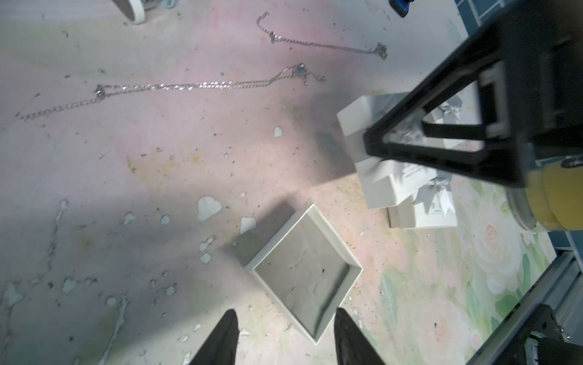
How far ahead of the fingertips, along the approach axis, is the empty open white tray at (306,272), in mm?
About 74 mm
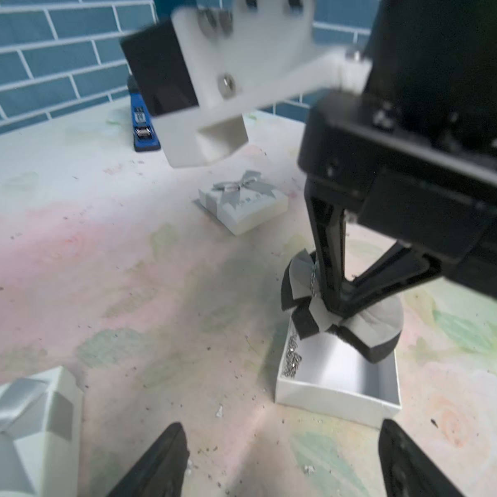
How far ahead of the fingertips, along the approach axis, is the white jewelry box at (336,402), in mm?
About 50 mm
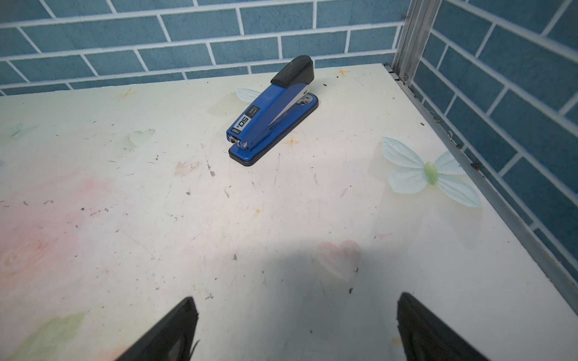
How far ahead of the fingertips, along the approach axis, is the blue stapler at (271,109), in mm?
About 188 mm
